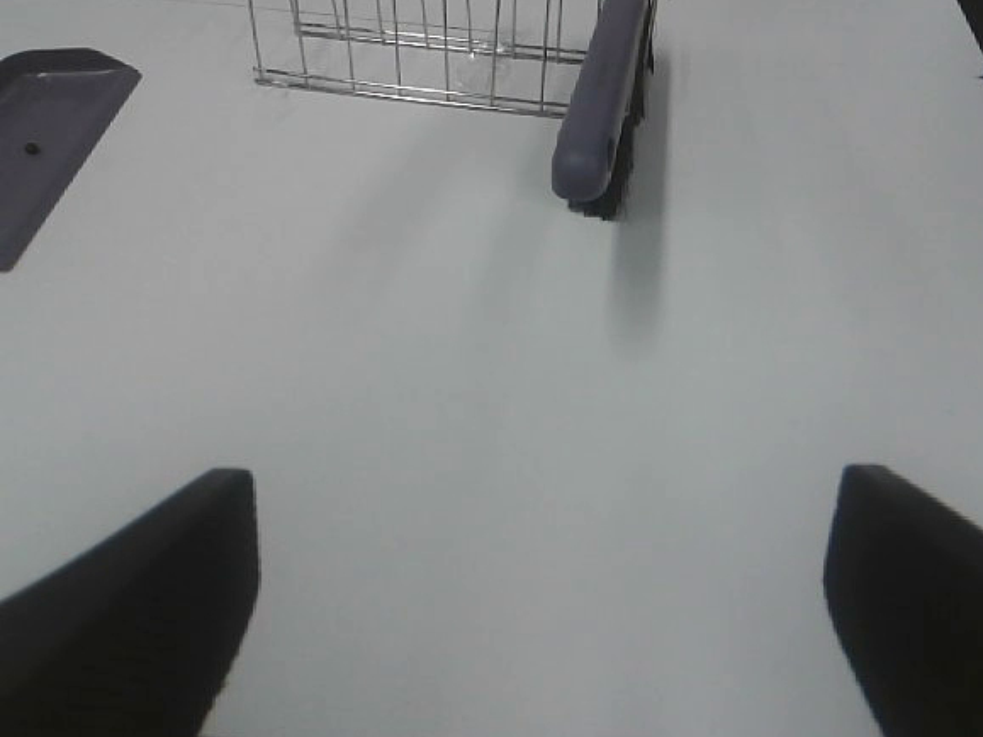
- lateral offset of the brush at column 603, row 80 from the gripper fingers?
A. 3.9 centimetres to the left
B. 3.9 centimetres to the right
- B
